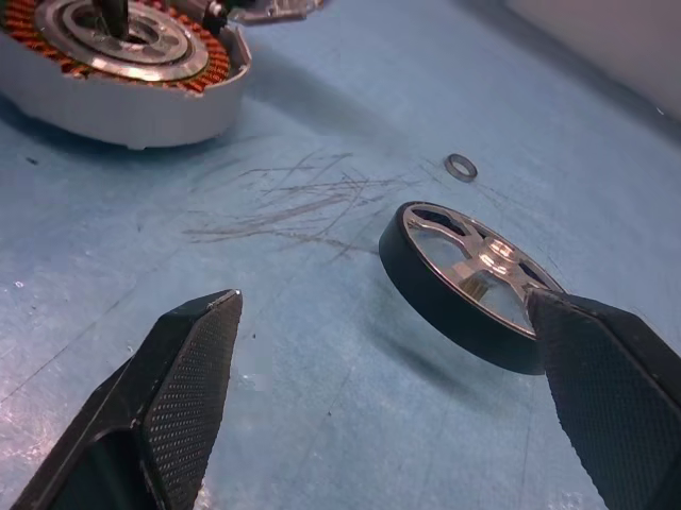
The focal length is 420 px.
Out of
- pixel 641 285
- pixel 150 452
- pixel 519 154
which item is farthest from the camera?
pixel 519 154

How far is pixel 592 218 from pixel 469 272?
18.0 cm

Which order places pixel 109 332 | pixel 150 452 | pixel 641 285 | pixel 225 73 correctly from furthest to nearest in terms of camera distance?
pixel 641 285, pixel 225 73, pixel 109 332, pixel 150 452

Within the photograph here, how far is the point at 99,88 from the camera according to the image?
139 millimetres

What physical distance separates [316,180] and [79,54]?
10.3cm

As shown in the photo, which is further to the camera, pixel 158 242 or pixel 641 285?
pixel 641 285

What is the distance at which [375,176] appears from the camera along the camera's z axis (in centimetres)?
21.9

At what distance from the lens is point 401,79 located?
29.9cm

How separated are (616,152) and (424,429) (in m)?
0.354

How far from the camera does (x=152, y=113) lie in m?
0.149

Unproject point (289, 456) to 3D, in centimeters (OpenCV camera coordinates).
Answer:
(-1.3, 5.7, 11.9)

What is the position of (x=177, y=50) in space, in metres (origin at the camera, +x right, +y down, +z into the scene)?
(-0.064, -0.082, 0.166)

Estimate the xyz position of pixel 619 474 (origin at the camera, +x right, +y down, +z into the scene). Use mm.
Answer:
(46, 36, 68)

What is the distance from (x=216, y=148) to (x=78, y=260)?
79 millimetres

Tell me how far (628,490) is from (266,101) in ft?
0.694

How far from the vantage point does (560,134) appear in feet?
1.151

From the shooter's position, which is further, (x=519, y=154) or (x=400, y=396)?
(x=519, y=154)

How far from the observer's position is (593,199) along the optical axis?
0.296 metres

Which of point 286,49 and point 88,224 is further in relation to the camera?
point 286,49

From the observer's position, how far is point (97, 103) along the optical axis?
142 millimetres

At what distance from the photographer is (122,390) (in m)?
0.063

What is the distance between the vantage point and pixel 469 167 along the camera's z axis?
0.259 metres

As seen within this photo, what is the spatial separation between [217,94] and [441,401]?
0.143 meters
